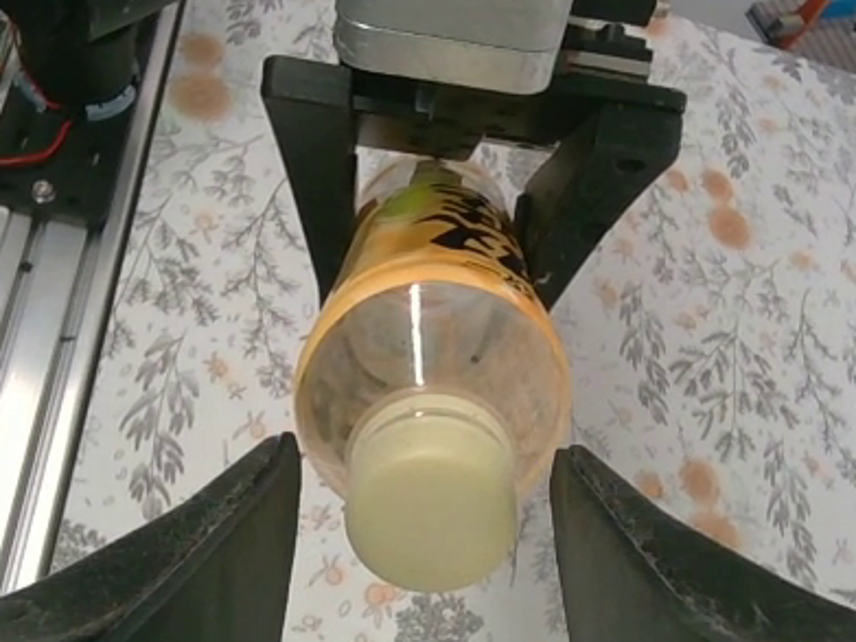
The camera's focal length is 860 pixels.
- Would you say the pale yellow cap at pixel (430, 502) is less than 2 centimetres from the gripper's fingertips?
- Yes.
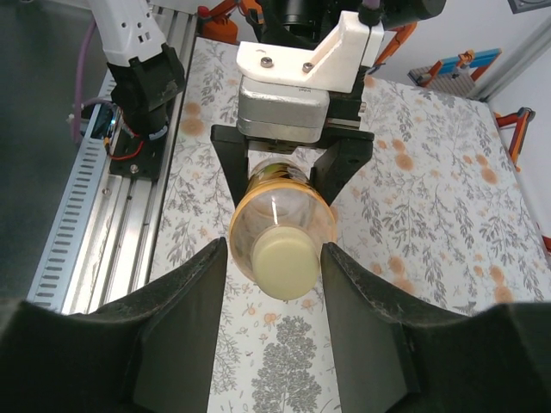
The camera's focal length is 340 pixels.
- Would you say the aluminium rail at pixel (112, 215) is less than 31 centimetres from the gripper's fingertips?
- No.
